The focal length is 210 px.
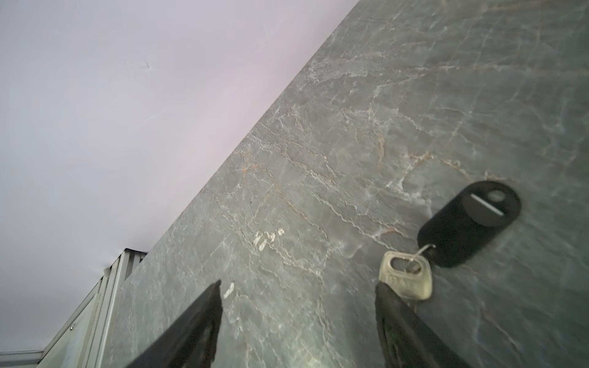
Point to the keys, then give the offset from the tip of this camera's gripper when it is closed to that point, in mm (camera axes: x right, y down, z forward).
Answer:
[409,280], offset (58, -1, 11)

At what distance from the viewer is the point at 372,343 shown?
4.11 inches

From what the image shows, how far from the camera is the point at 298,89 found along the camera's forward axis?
0.26 metres

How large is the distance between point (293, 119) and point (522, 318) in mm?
213

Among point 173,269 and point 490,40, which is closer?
point 490,40

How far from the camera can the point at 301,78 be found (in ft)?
0.88

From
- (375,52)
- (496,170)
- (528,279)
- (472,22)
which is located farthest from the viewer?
(375,52)

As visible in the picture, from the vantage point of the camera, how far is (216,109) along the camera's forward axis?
0.33 m

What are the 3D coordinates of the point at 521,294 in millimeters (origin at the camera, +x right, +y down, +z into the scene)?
(89, 44, 82)

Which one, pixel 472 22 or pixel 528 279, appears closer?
pixel 528 279

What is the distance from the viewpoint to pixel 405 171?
0.433 ft

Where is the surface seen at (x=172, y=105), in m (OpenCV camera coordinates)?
(-0.183, -0.097, 0.301)

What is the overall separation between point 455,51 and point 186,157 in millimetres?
364

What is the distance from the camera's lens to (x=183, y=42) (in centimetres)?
27.0

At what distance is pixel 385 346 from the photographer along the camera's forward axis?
3.27 inches

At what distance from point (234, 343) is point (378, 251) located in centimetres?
12.7

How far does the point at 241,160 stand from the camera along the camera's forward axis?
26.8 centimetres

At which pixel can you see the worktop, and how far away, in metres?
(350, 143), 0.169 metres

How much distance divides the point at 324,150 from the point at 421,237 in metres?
0.10
